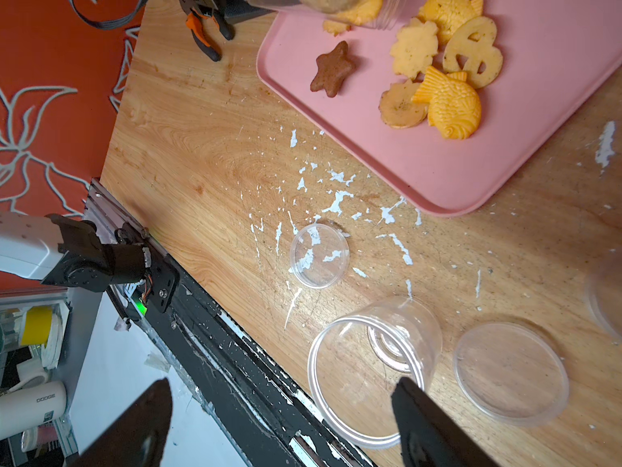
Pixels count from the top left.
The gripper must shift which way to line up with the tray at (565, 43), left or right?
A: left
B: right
B: right
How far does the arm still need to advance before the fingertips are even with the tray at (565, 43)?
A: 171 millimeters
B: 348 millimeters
A: 171 millimeters
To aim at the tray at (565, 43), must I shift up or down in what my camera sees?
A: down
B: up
B: up
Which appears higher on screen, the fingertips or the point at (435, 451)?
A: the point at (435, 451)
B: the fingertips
B: the fingertips
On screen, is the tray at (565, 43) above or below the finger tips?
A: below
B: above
B: above
